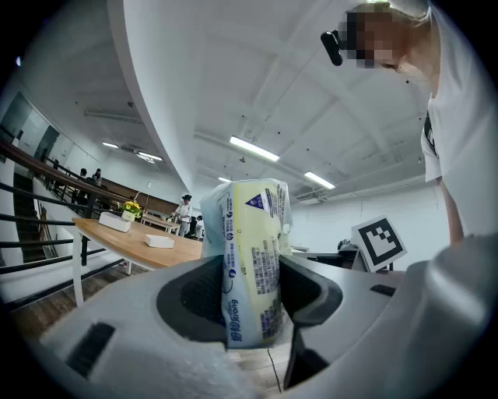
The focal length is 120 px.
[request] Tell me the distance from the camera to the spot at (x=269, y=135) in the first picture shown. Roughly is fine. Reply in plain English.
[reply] Its depth is about 3.2 metres.
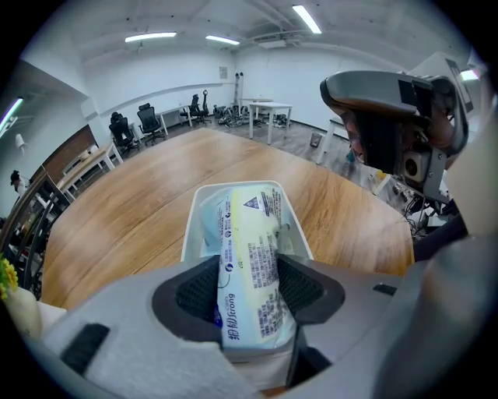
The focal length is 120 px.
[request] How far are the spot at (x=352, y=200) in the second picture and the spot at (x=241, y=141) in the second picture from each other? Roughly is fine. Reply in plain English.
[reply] Around 0.4 metres, point to point.
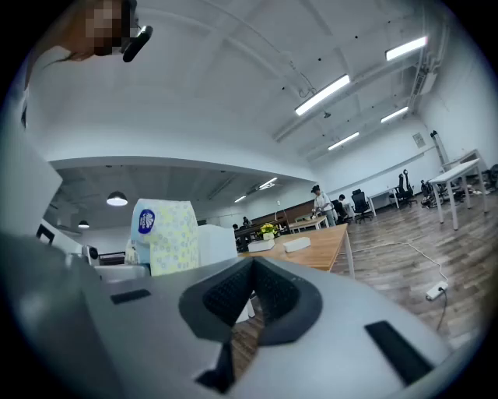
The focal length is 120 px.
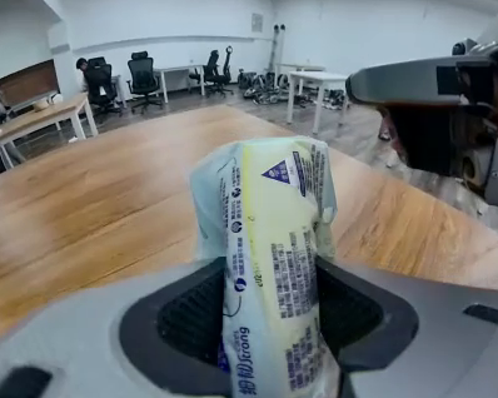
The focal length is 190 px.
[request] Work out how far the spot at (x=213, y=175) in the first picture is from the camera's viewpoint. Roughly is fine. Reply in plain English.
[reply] The spot at (x=213, y=175) in the first picture sits about 5.8 metres away.
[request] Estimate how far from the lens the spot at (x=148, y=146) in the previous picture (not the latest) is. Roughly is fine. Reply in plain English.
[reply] Looks like 1.2 metres.
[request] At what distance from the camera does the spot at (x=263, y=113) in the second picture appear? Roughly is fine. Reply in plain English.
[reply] It's 4.5 metres away.
